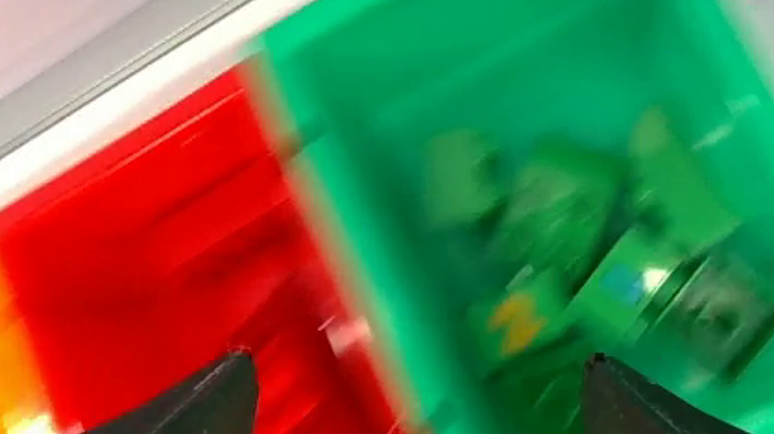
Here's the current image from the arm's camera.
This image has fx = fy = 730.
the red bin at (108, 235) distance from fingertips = 17.8 centimetres
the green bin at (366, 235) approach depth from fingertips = 5.9 centimetres
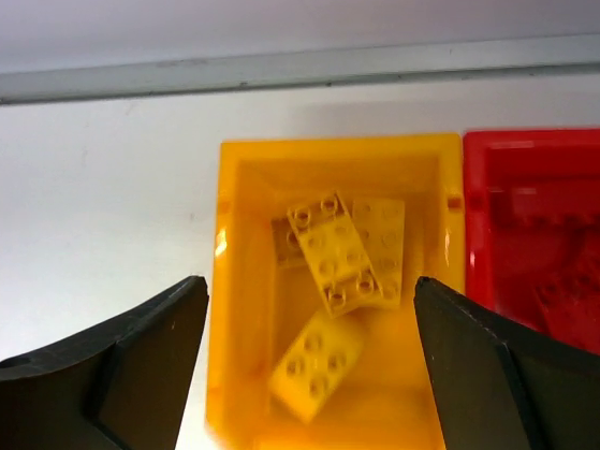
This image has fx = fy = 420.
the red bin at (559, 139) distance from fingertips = 13.9 centimetres
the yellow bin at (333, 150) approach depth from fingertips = 8.7 centimetres
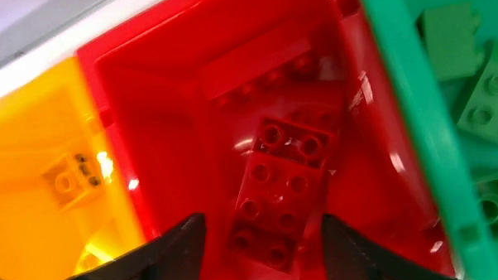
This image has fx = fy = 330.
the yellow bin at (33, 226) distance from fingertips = 16.6 centimetres
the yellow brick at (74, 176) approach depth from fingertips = 6.6 centimetres
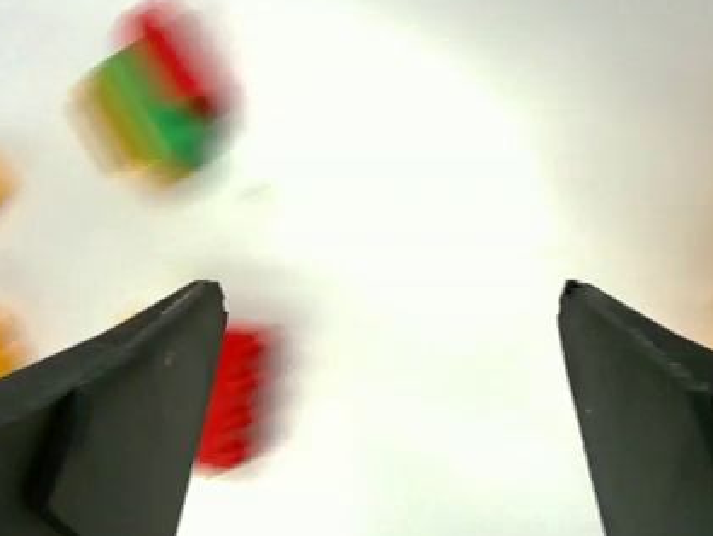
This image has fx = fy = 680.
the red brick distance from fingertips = 16.9 centimetres
